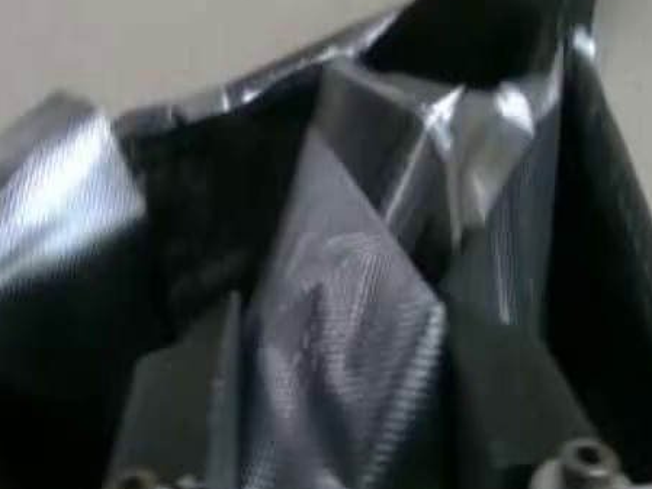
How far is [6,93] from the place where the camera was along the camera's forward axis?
0.390m

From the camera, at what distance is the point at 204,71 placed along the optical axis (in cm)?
34.1

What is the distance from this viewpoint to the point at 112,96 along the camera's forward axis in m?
0.360

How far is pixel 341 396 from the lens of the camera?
0.106 meters

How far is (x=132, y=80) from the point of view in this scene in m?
0.356
